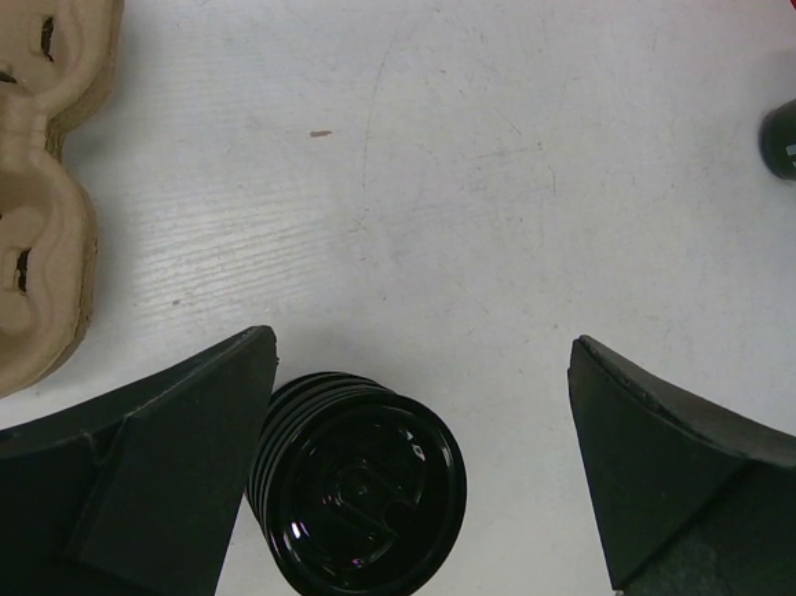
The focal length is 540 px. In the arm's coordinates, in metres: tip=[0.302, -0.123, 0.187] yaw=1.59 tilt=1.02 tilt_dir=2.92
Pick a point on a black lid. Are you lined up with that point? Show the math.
Black lid: pixel (355, 489)
Going straight down, the gripper lands at: (325, 334)
Gap right in the image ≈ 0.005 m
Gap up in the image ≈ -0.067 m
Image right, in the arm's axes = (cos(yaw), sin(yaw)) = (cos(1.59), sin(1.59)) = (-0.019, 1.000)
Image up, in the arm's axes = (-sin(yaw), cos(yaw)) = (-1.000, -0.019)
Move = gap right × image right + gap up × image up = 0.005 × (-0.019, 1.000) + (-0.067) × (-1.000, -0.019) = (0.067, 0.006) m
Target = tip + move = (0.302, -0.123) + (0.067, 0.006) = (0.369, -0.117) m
Length of the move = √(0.067² + 0.006²) = 0.067 m
Lined up (within 0.02 m)? 0.067 ≥ 0.02, so no
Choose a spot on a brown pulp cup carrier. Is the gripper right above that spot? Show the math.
Brown pulp cup carrier: pixel (37, 62)
Going straight down, the gripper lands at: (325, 334)
Gap right in the image ≈ -0.139 m
Gap up in the image ≈ 0.124 m
Image right, in the arm's axes = (cos(yaw), sin(yaw)) = (cos(1.59), sin(1.59)) = (-0.019, 1.000)
Image up, in the arm's axes = (-sin(yaw), cos(yaw)) = (-1.000, -0.019)
Move = gap right × image right + gap up × image up = -0.139 × (-0.019, 1.000) + 0.124 × (-1.000, -0.019) = (-0.121, -0.141) m
Target = tip + move = (0.302, -0.123) + (-0.121, -0.141) = (0.181, -0.264) m
Length of the move = √((-0.121)² + (-0.141)²) = 0.186 m
Lined up (within 0.02 m)? 0.186 ≥ 0.02, so no
